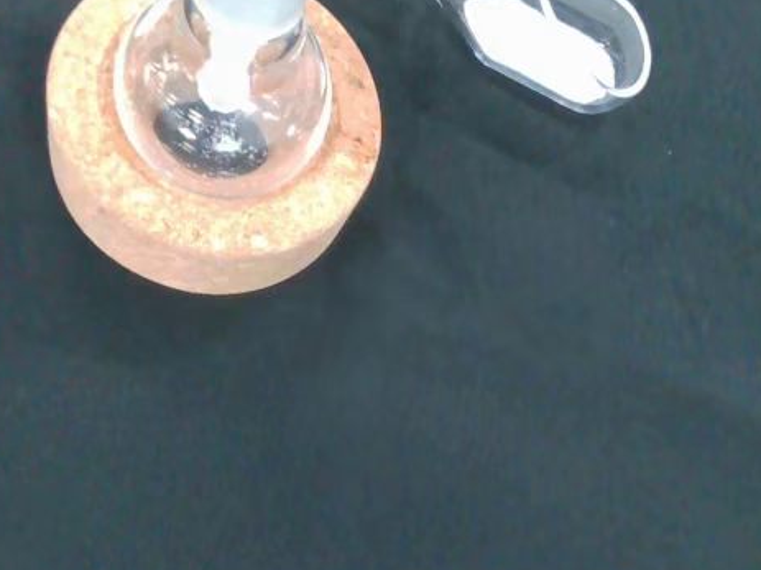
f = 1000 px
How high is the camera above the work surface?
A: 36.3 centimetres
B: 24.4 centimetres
B: 24.4 centimetres
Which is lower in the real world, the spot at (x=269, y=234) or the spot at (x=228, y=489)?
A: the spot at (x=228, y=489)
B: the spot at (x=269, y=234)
A: the spot at (x=228, y=489)
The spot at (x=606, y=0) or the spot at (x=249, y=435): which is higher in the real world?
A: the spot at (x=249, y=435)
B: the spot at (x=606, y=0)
B: the spot at (x=606, y=0)
